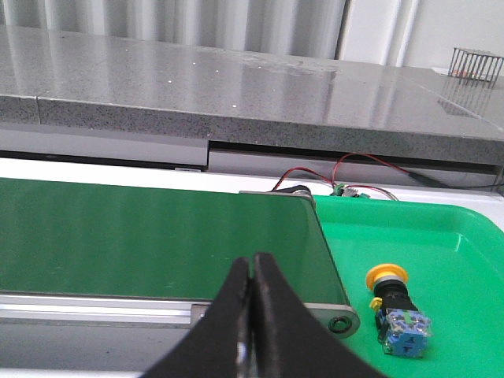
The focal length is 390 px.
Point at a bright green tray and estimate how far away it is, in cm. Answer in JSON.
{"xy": [450, 236], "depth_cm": 48.5}
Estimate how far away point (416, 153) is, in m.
0.574
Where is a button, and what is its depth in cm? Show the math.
Position in the image: (396, 307)
Opposite edges: (388, 263), (410, 358)
Apparent size = √((410 − 388)² + (358 − 263)²) = 98 px
True size ≈ 8.1 cm
Distance from the camera = focal length × true size ÷ apparent size = 390 × 8.1 ÷ 98 = 32.2 cm
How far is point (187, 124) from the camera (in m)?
0.544
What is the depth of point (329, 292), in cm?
28.0
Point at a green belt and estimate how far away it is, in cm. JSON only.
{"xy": [149, 236], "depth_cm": 31.5}
